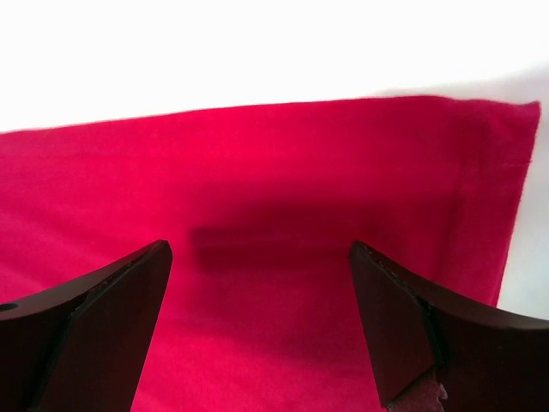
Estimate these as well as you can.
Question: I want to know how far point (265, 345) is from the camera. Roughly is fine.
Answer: It's 17 cm away.

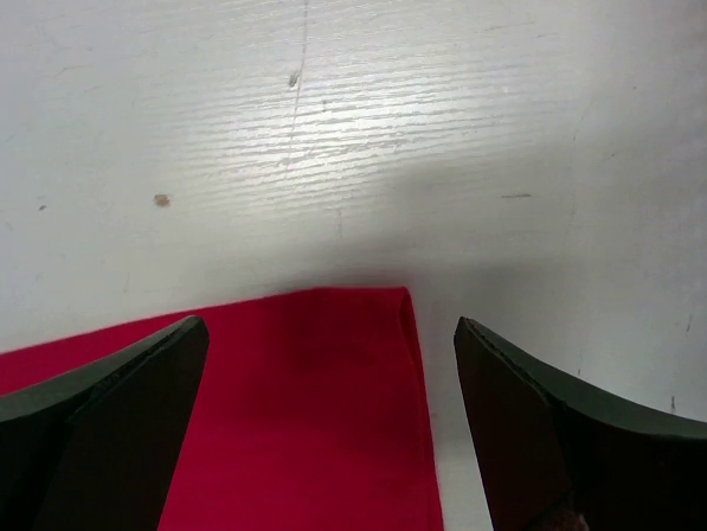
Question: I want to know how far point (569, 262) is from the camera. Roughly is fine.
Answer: It's 18 cm away.

